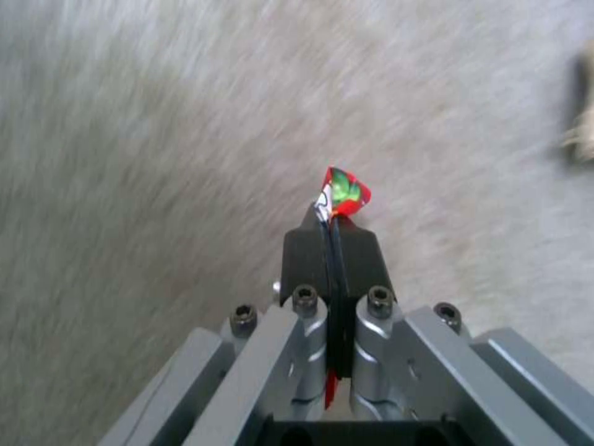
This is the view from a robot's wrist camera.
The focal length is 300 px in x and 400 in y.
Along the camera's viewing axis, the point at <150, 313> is 12 cm out.
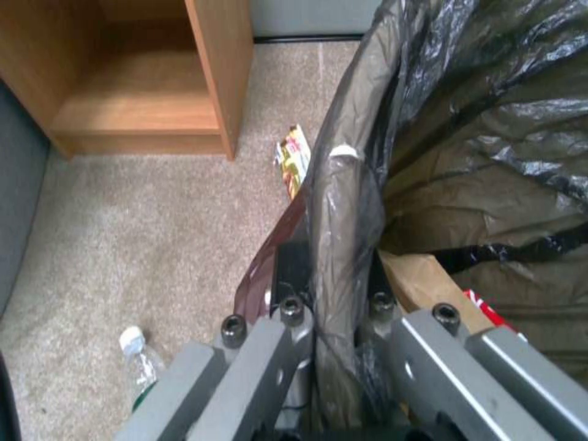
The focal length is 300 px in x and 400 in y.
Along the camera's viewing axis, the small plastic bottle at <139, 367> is 50 cm out.
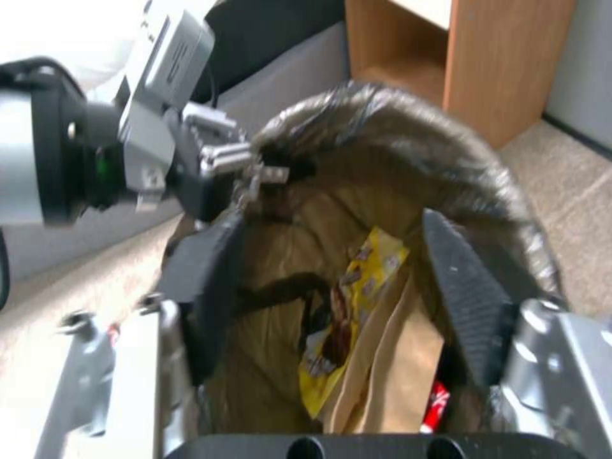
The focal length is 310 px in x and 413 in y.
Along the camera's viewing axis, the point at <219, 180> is 24 cm out.
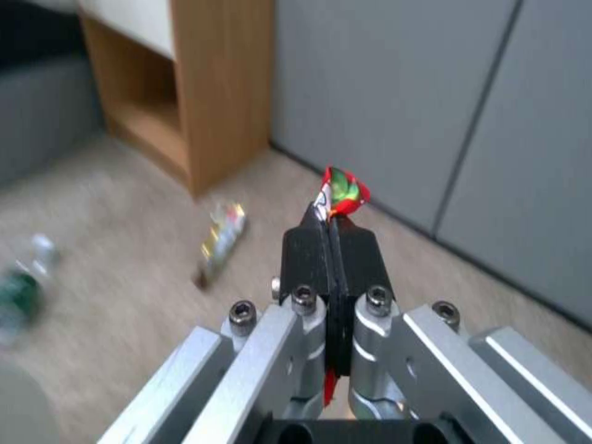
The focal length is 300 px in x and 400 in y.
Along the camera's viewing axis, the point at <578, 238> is 61 cm out.
